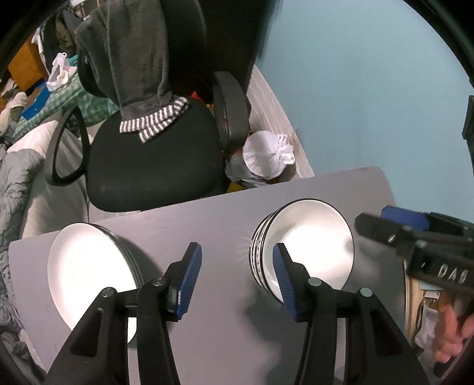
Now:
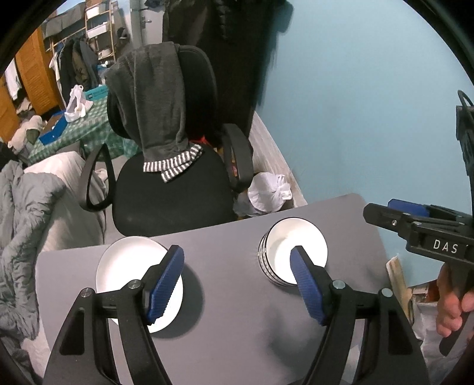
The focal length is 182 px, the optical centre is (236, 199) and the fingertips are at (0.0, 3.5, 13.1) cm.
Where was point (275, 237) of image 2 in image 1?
[283, 223]
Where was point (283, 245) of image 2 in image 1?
[291, 233]
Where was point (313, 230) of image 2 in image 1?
[333, 215]
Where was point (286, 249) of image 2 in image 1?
[292, 239]
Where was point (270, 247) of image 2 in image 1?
[272, 235]
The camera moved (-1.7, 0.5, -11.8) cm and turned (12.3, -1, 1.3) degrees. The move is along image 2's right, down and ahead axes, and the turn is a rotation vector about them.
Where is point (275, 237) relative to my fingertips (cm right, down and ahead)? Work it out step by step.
Match in image 1: (283, 223)
Lens distortion: small
Without the rotation = (283, 223) rotated by (-12.3, 1, -1.3) degrees = (290, 264)
Parallax in y = 264 - 237 = 27 px
Pixels from centre = 264 - 199 = 65 px
Depth = (focal length × move down - pixels from centre × move ahead) / parallax = (182 × 0.5 - 65 × (-11.8)) / 27 = (91 - (-767)) / 27 = 858 / 27 = 31.8 cm
Right of the camera ≈ 7.2 cm
Down from the camera ≈ 6.7 cm
From the fingertips = (right, down, depth) - fingertips = (7.2, 6.7, 31.8) - (0.0, 3.5, 13.1) = (7.2, 3.2, 18.7) cm
Between the fingers? no
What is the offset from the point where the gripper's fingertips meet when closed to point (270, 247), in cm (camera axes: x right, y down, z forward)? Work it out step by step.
Match in image 1: (272, 235)
Lens distortion: small
Without the rotation = (272, 235) rotated by (-12.3, 1, -1.3) degrees = (279, 277)
Parallax in y = 277 - 247 = 30 px
Pixels from centre = 277 - 199 = 78 px
Depth = (focal length × move down - pixels from centre × move ahead) / parallax = (182 × 0.5 - 78 × (-11.8)) / 30 = (91 - (-920.4)) / 30 = 1011.4 / 30 = 33.7 cm
Right of the camera ≈ 6.6 cm
Down from the camera ≈ 9.1 cm
From the fingertips = (right, down, depth) - fingertips = (6.6, 9.1, 33.7) - (0.0, 3.5, 13.1) = (6.6, 5.6, 20.6) cm
Between the fingers? no
